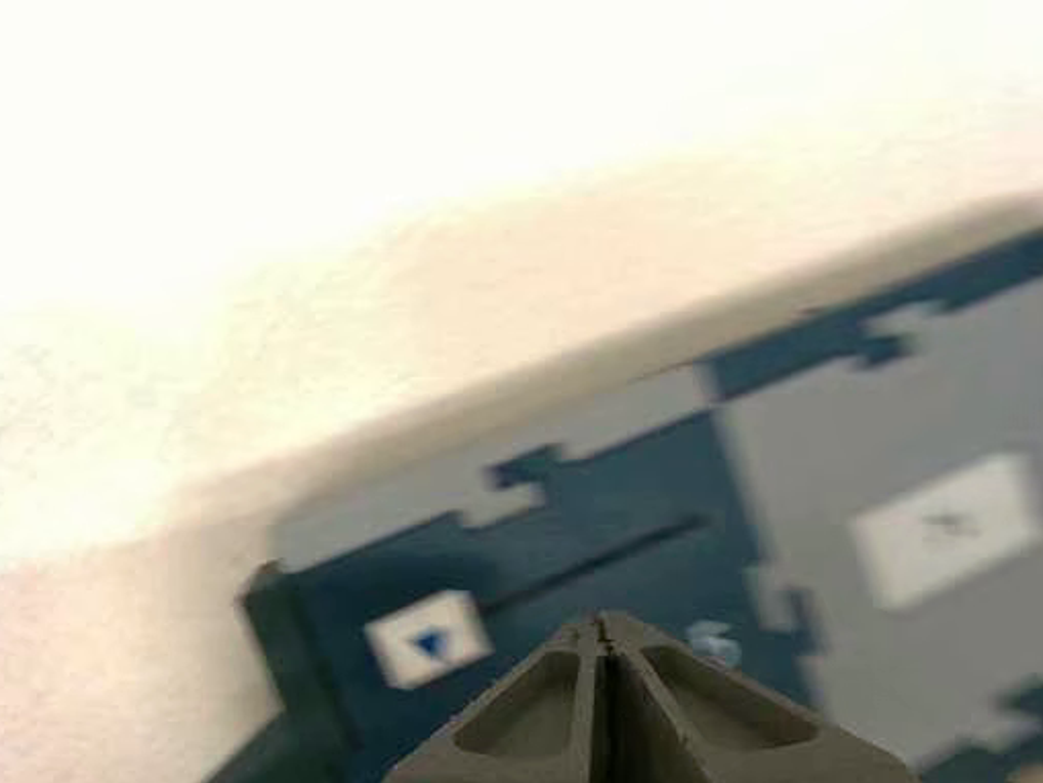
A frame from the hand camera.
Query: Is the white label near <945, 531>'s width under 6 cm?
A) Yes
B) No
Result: A)
